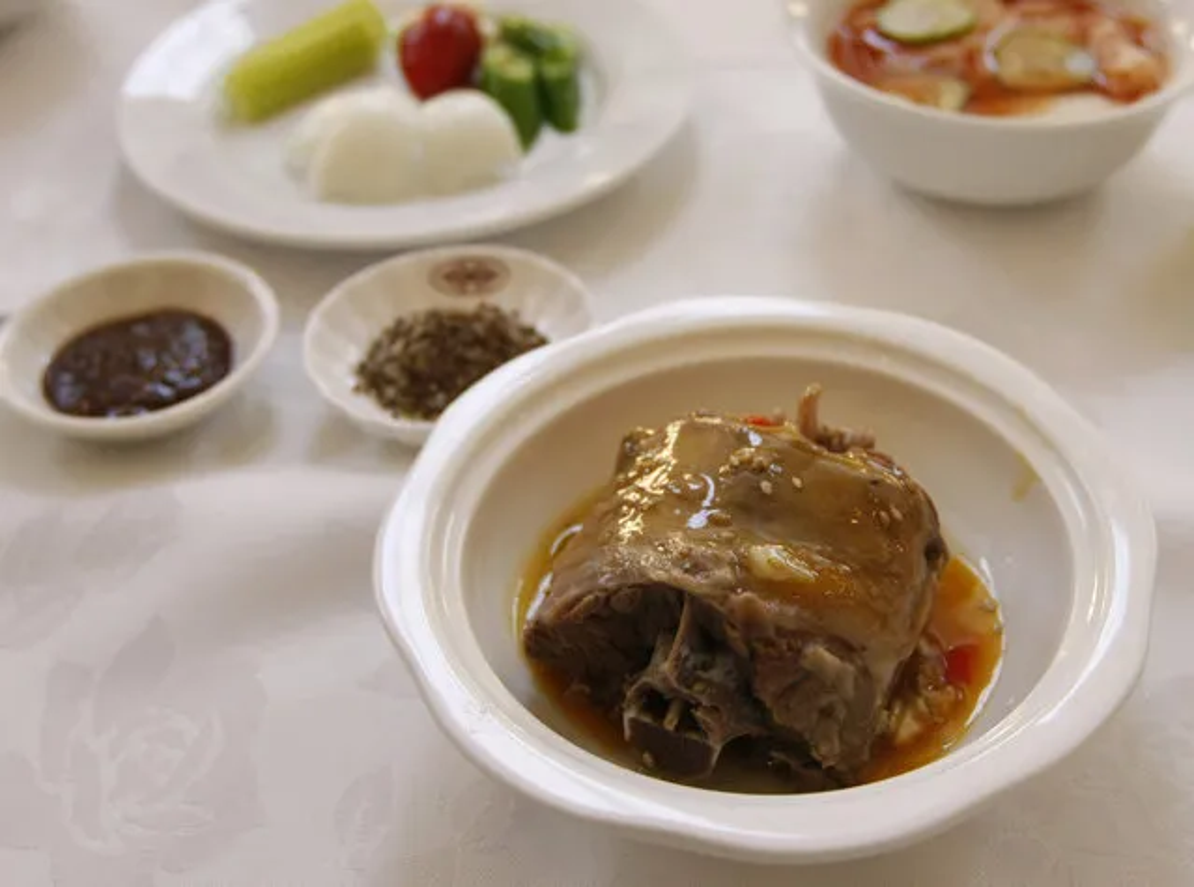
Q1. Out of the green vegetable stick at pixel (512, 88) and the braised meat at pixel (744, 592), which one is the farther away?
A1. The green vegetable stick.

Q2. How far off is pixel (1002, 385) from the bowl of stew at pixel (768, 577)? Answer in inches.
A2. ~3.6 inches.

Q3. I'd like the distance from the camera to the bowl of stew at pixel (768, 577). Answer in inches.
A3. ~15.7 inches.

